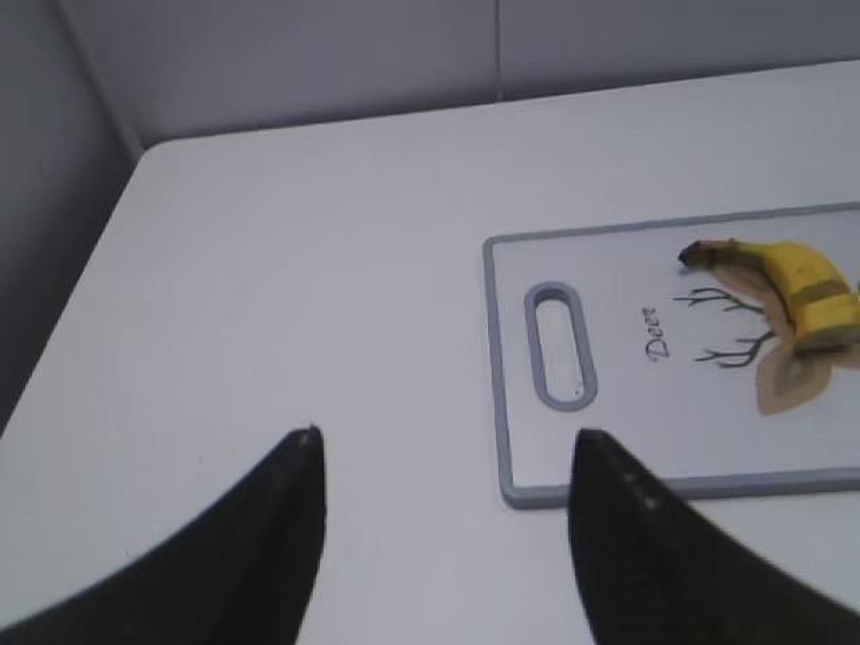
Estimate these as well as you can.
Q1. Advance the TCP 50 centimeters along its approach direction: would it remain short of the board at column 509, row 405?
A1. No

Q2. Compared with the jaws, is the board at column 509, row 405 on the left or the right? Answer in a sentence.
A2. To bring the tool in line with the board at column 509, row 405, nudge it right.

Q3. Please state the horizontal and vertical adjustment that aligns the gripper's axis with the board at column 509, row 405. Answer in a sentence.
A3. The in-plane displacement from the gripper axis to the board at column 509, row 405 amounts to 4.5 centimeters right and 13.7 centimeters down.

